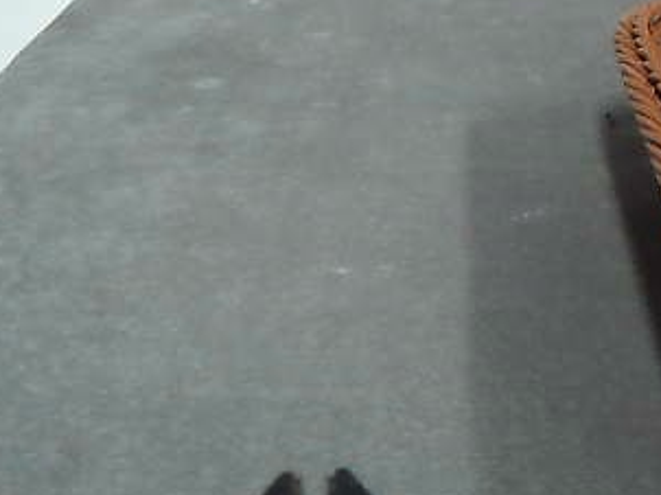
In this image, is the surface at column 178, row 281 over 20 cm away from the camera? yes
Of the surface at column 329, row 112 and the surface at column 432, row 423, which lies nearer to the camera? the surface at column 432, row 423
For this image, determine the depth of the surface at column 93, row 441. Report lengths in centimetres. 30.7 cm
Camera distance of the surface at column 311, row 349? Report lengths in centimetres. 33.7 cm
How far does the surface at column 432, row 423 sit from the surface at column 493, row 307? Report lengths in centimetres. 6.4 cm
